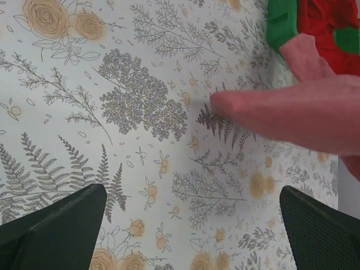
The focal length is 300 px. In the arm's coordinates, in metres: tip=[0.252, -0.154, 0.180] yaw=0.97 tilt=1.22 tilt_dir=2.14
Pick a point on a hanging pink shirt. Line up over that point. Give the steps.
Hanging pink shirt: at (351, 119)
Going straight down, the gripper lands at: (54, 196)
Gap right in the picture ≈ 0.186 m
Gap up in the picture ≈ 0.073 m
Picture right, in the arm's axes = (cos(yaw), sin(yaw)) = (cos(0.97), sin(0.97)) = (0.565, 0.825)
Picture up, in the arm's axes = (-sin(yaw), cos(yaw)) = (-0.825, 0.565)
Move = gap right × picture right + gap up × picture up = 0.186 × (0.565, 0.825) + 0.073 × (-0.825, 0.565) = (0.045, 0.195) m
New position = tip + move = (0.252, -0.154) + (0.045, 0.195) = (0.297, 0.041) m
Length of the move = √(0.045² + 0.195²) = 0.200 m
Lined up already (within 0.02 m)? 0.200 ≥ 0.02, so no
